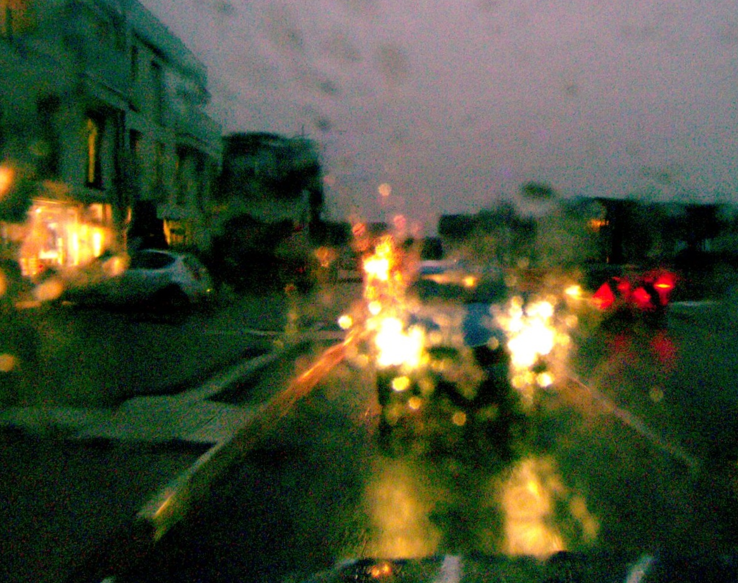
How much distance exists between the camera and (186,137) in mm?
26380

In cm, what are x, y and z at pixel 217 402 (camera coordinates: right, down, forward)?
(-159, 120, 670)

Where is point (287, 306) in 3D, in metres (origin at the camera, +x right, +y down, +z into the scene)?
(-2.40, 0.43, 18.69)

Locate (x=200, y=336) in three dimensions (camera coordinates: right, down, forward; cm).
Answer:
(-314, 85, 1185)

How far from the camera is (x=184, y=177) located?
27876mm

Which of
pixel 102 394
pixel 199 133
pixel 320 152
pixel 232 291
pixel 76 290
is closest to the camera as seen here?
pixel 102 394

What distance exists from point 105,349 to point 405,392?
6.63 m

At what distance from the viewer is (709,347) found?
1026 cm

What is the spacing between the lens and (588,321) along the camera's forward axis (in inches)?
586

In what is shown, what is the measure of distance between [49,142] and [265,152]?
24530 millimetres

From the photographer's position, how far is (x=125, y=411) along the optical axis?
636cm

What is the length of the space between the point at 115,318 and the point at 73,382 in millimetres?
7148

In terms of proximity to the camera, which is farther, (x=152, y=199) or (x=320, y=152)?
(x=320, y=152)

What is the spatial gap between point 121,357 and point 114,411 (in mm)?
3296

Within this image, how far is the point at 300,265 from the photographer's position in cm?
2424

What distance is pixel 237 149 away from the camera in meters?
44.7

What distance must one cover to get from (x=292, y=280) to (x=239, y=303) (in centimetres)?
573

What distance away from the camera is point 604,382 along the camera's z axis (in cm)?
768

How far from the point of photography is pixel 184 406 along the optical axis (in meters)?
6.56

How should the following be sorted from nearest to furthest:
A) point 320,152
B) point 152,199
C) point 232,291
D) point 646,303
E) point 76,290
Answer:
point 646,303 < point 76,290 < point 232,291 < point 152,199 < point 320,152

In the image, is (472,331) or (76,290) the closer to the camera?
(472,331)

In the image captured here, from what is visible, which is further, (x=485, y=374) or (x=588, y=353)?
(x=588, y=353)

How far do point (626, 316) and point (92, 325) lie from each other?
37.1 ft
